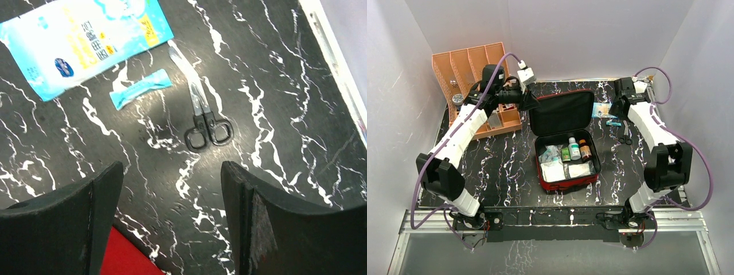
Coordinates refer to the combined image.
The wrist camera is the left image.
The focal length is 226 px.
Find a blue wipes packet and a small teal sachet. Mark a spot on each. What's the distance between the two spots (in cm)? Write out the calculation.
Blue wipes packet: pixel (86, 43), depth ~ 25.2 cm
Small teal sachet: pixel (140, 89), depth ~ 27.2 cm
Gap in the image plane ~ 7.5 cm
Depth gap = 27.2 - 25.2 = 2.0 cm
Distance = sqrt(gap in the image plane**2 + depth gap**2) = sqrt(7.5**2 + 2.0**2) = 7.8 cm
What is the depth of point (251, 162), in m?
0.305
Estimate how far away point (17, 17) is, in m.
0.255
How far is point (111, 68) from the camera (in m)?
0.272
